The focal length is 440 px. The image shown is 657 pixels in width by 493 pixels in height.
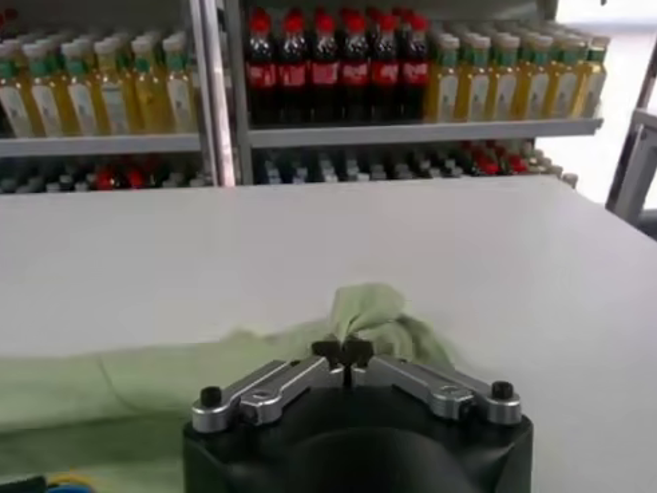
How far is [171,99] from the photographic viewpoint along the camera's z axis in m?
0.996

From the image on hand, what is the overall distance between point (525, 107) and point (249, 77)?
0.667 meters

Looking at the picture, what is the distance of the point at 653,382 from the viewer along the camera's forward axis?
268mm

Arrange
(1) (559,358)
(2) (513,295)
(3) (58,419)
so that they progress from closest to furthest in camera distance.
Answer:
(3) (58,419), (1) (559,358), (2) (513,295)

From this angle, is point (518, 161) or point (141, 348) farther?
point (518, 161)

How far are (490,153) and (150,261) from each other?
3.602ft

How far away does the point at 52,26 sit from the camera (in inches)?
46.39

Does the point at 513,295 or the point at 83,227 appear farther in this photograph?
the point at 83,227

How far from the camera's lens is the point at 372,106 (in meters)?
1.055

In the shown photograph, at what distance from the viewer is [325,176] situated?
1.121 metres

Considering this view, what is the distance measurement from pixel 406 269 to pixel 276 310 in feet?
0.399

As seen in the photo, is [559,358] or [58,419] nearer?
[58,419]

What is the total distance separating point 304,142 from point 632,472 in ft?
3.055

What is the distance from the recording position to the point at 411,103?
41.78 inches

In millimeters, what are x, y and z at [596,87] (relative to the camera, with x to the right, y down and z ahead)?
(657, -389, 1064)

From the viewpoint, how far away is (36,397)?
0.252 meters

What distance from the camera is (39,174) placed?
1.203 m

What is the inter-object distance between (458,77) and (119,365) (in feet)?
3.267

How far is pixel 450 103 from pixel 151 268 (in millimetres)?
888

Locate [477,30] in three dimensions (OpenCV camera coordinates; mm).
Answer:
(382, -556, 1121)

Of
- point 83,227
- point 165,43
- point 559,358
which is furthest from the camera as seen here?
point 165,43

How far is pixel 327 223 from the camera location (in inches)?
18.12

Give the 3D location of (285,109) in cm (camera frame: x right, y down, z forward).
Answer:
(-10.2, -32.5, 104.2)
